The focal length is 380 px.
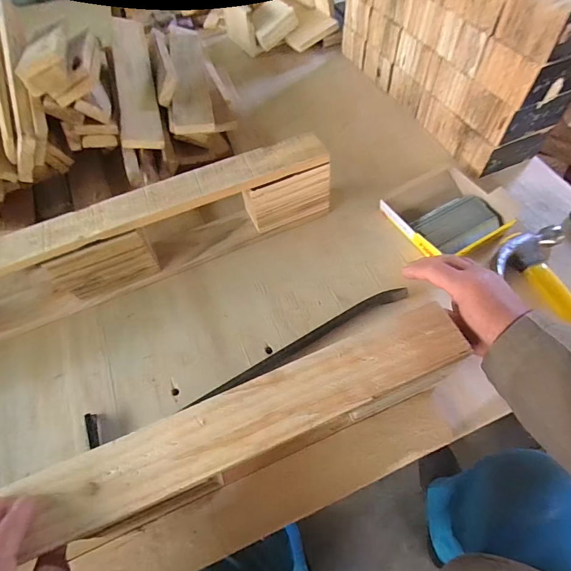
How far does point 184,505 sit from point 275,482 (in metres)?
0.10

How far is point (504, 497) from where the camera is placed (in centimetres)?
51.5

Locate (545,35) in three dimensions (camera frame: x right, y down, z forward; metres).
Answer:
(0.303, -0.293, 0.439)

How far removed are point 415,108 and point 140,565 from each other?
0.77 m

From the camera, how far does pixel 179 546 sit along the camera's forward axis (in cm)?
37.6

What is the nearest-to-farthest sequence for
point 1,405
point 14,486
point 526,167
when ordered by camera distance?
point 14,486 < point 1,405 < point 526,167

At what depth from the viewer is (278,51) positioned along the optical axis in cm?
84.7

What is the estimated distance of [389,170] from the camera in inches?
24.53

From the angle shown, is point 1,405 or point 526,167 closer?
point 1,405

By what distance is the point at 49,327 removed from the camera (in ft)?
1.74

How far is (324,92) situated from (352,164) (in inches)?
8.67

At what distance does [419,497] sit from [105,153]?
1026 mm

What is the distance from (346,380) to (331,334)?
148mm

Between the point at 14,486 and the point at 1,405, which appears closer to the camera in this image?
the point at 14,486

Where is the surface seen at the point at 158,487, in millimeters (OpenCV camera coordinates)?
(-106, 169, 314)

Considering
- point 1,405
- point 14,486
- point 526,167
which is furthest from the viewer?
point 526,167

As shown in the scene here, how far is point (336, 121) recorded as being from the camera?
698mm

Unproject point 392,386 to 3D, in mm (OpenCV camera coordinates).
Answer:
(98, 93, 345)

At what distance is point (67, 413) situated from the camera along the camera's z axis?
0.47m

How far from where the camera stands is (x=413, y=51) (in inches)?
25.02

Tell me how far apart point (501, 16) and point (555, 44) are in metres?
0.08

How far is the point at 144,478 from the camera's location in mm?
316

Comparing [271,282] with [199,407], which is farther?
[271,282]
